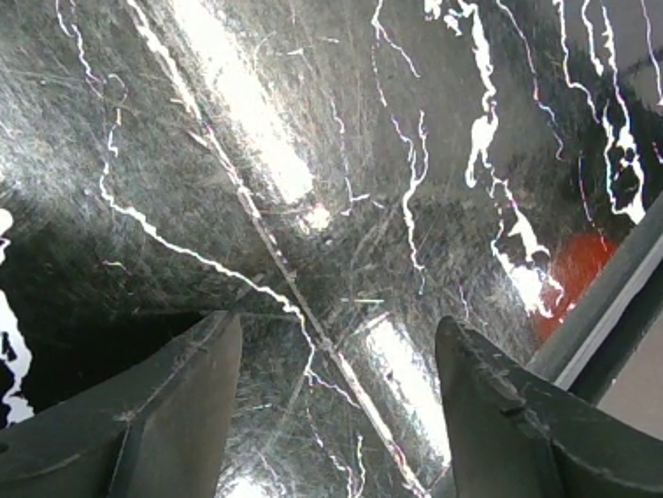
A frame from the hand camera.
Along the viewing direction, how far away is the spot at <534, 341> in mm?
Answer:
Approximately 228 millimetres.
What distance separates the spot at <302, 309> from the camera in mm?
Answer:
Looks like 166 millimetres.
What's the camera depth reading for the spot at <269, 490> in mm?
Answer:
I'd estimate 167 millimetres.
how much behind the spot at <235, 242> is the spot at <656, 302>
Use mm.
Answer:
Depth difference is 128 millimetres.
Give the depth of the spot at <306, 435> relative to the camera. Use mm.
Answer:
That's 172 millimetres.
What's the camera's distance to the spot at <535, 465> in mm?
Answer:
Looks like 81 millimetres.
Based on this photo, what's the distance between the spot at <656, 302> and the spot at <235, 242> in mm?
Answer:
Approximately 203 millimetres.
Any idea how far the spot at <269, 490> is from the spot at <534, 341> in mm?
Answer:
Roughly 106 millimetres.
